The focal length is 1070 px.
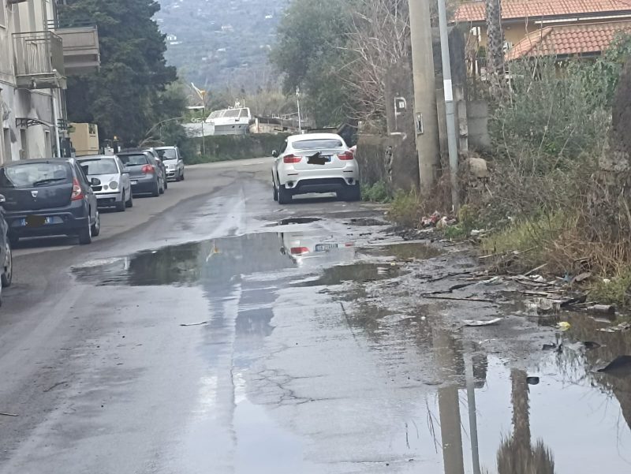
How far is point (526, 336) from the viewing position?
846 centimetres

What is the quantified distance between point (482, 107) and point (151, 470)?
13793 mm

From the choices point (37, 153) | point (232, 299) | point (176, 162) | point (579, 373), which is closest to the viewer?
point (579, 373)

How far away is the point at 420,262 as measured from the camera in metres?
13.3

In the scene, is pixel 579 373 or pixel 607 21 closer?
pixel 579 373

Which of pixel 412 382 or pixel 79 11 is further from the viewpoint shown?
pixel 79 11

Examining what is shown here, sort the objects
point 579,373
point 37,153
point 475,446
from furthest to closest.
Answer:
point 37,153, point 579,373, point 475,446

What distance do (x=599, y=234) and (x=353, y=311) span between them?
8.04ft

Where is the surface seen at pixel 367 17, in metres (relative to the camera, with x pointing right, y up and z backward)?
(1.72, 7.30, -35.75)

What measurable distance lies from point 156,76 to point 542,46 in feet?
98.5

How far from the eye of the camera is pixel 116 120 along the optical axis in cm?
5178

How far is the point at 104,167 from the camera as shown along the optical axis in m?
28.9

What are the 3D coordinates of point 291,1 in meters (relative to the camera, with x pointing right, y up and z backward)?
(-1.22, 11.96, -54.41)

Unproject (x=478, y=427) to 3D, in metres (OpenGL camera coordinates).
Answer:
(0.92, -1.07, -6.04)

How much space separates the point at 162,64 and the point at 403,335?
49.5 meters

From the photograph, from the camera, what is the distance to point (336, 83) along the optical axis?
45406mm

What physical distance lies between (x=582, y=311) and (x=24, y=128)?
27.8 m

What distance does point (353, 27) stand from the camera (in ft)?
134

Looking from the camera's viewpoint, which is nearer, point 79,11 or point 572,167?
point 572,167

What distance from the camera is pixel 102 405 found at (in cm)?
715

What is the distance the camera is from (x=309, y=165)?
25.3 m

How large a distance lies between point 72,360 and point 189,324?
151 cm

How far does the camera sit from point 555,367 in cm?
736
